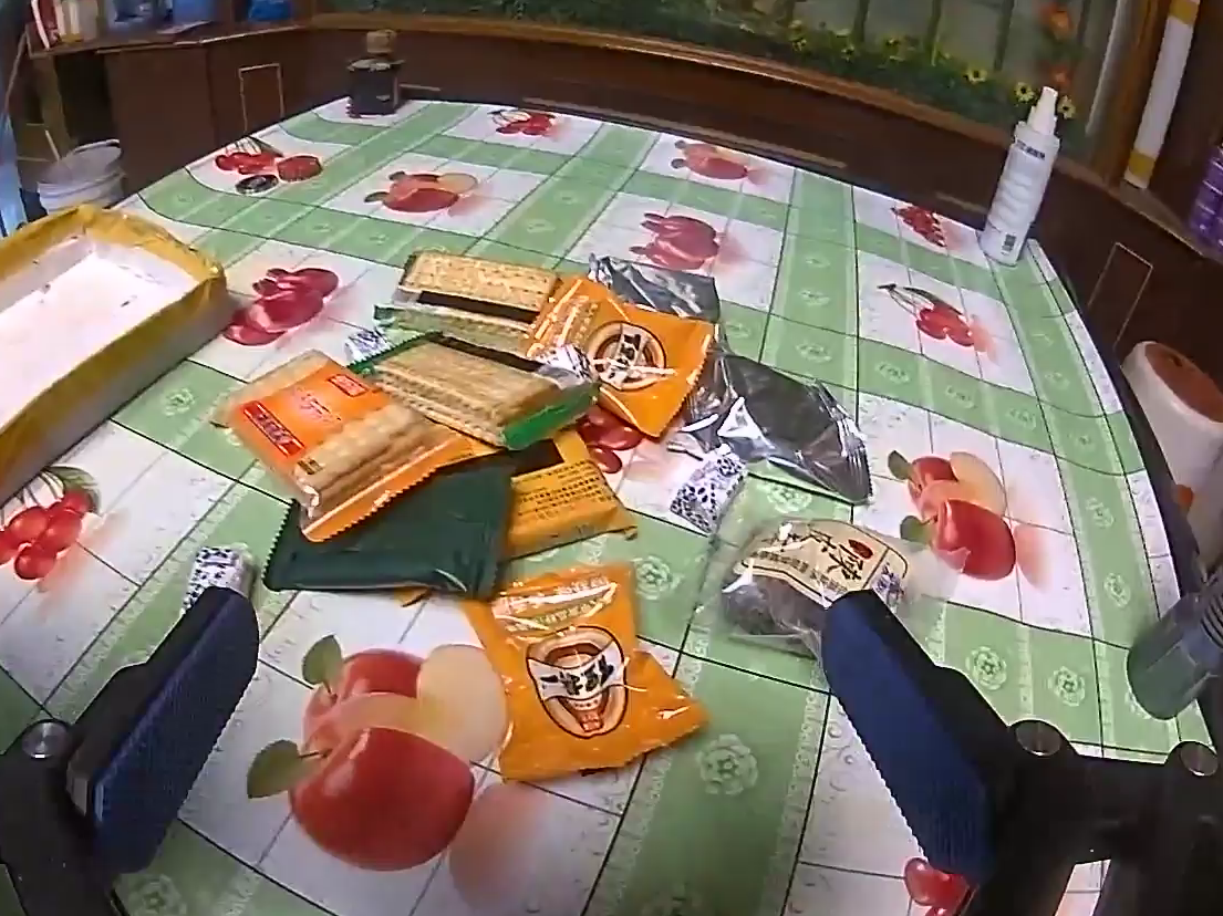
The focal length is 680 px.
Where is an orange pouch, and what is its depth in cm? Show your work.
Position in the image: (643, 356)
Opposite edges: (553, 296), (692, 389)
Apparent size = √((692 - 553)² + (389 - 296)²) = 167 px
True size ≈ 8.6 cm
Depth = focal length × true size / apparent size = 680 × 8.6 / 167 = 35.0 cm
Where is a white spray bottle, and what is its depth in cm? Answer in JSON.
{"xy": [1030, 156], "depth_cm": 45.4}
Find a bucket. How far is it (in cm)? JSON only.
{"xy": [90, 176], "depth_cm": 162.1}
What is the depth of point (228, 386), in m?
0.335
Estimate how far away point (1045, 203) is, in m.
1.035
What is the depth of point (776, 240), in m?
0.501
